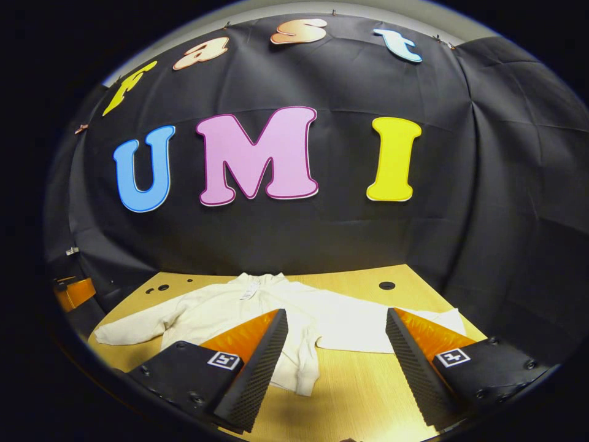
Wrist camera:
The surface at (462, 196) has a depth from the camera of 563 millimeters.
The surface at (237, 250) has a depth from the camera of 683 millimeters.
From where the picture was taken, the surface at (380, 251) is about 669 millimeters away.
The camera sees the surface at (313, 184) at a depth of 595 millimeters.
